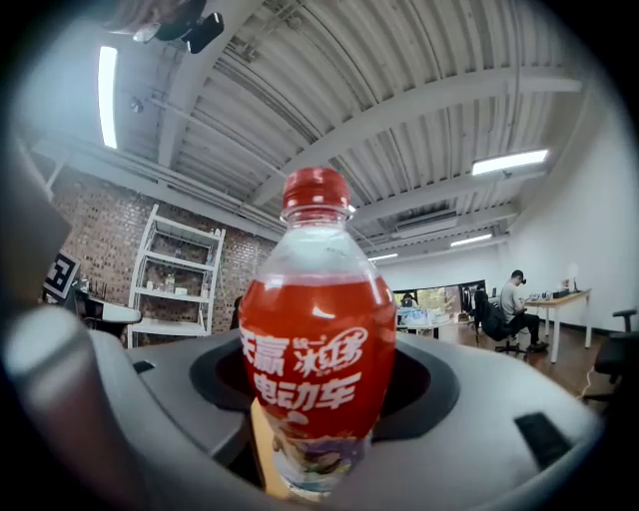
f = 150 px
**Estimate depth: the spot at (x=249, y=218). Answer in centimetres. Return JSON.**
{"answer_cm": 262}

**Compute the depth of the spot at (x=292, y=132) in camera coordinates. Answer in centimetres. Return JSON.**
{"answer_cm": 145}

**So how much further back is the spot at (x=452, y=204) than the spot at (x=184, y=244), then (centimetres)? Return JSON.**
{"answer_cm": 64}

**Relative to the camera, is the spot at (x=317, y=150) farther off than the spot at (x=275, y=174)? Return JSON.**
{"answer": false}

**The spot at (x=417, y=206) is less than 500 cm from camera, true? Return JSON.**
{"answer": true}

